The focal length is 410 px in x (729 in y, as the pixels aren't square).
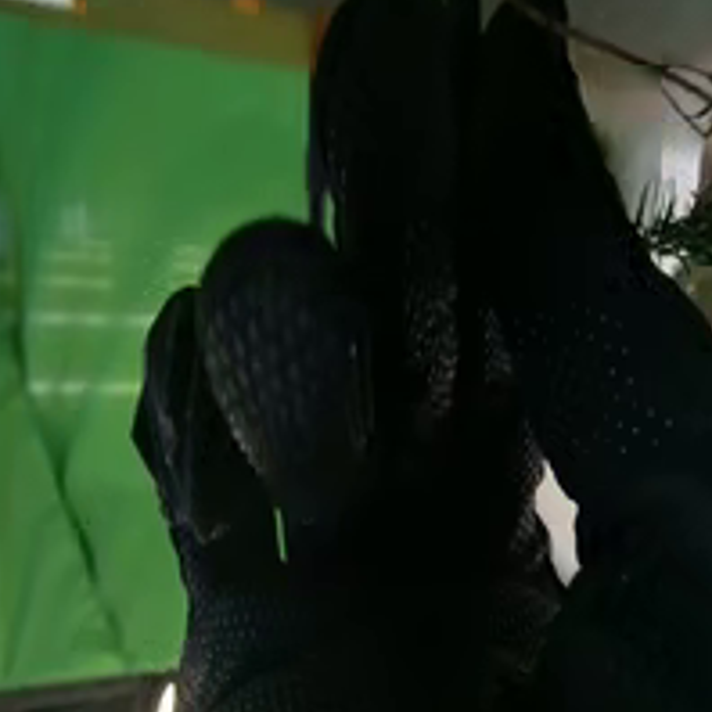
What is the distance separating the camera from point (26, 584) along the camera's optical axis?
1.167m

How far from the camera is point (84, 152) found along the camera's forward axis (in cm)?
110.5

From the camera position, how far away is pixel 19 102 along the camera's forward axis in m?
1.071

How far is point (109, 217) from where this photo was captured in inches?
44.69

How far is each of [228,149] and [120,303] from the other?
386 mm

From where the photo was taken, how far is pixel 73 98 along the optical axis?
3.556 feet

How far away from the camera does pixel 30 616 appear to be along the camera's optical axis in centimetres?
118.0

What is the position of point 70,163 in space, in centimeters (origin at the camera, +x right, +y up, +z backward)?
(-75.2, 28.6, -110.2)

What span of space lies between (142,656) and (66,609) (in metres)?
0.219

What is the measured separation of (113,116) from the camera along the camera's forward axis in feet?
3.623

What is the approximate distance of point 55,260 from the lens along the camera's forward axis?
112.2cm

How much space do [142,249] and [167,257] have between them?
0.066 m

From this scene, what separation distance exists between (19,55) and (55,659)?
3.068 ft

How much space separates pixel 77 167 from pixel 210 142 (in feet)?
1.114

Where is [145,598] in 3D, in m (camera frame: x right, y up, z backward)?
(-0.636, -0.414, -1.265)

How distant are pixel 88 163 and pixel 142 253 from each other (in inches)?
7.08

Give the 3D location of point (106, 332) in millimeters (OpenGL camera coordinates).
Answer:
(-694, 37, -1163)

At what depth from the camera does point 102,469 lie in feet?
3.917
